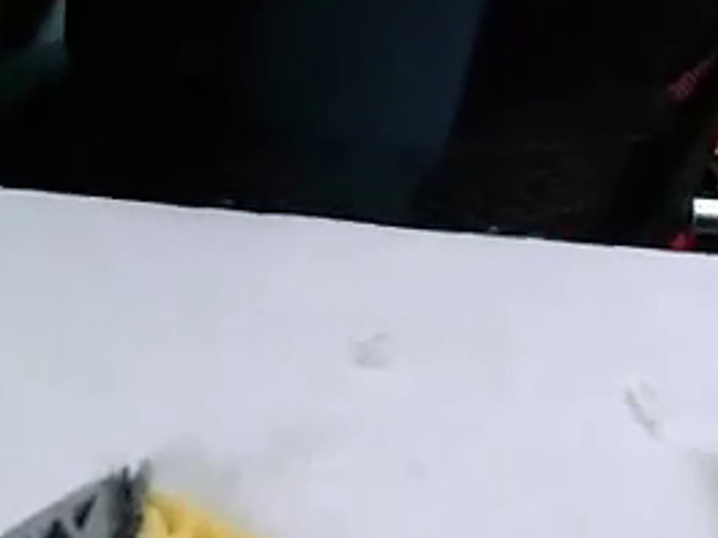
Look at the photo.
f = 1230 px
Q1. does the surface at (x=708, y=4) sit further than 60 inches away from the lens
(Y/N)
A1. N

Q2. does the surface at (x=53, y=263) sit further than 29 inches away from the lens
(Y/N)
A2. N

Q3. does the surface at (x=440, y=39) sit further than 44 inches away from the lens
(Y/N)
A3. N

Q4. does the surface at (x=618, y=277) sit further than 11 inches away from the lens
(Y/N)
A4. Y

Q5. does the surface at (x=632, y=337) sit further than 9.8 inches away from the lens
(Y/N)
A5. Y

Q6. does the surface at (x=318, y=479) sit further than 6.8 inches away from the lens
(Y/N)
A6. Y

